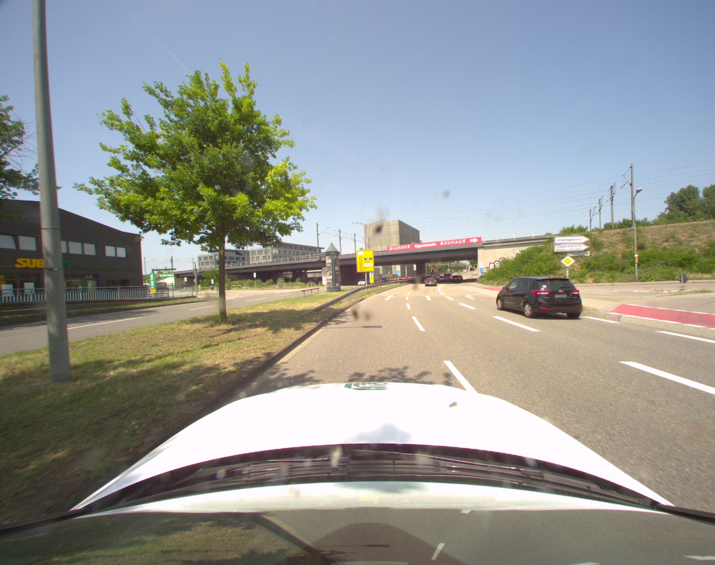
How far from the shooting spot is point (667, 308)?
12109 millimetres

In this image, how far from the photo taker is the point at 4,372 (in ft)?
13.8

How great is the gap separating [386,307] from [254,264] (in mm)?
72753

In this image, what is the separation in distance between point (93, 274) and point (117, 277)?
216 centimetres

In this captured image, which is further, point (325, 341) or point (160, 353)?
point (325, 341)

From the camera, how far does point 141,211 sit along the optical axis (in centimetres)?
796

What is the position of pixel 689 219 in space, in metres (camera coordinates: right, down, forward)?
(48.03, -8.86, 39.25)

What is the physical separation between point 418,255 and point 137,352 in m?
51.2

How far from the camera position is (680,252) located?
28.9 meters

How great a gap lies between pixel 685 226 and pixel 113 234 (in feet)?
212

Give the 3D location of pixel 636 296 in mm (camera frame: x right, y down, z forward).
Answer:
(17188, 939, 16797)

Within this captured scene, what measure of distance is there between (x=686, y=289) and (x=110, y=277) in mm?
48780

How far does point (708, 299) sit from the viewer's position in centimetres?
1412

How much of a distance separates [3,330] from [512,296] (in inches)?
747

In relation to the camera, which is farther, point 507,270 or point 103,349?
point 507,270

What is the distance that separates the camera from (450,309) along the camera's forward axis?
43.6 feet

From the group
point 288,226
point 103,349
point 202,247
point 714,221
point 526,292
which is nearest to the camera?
point 103,349

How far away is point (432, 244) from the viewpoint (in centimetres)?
5002

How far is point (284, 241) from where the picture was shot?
36.8 feet

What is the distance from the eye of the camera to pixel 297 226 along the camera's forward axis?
28.7ft

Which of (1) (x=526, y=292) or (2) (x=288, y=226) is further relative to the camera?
(1) (x=526, y=292)

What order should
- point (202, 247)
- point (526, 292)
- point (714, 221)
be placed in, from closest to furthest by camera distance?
point (202, 247) → point (526, 292) → point (714, 221)

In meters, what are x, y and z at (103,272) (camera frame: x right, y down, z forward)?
(-25.22, -0.79, 26.07)
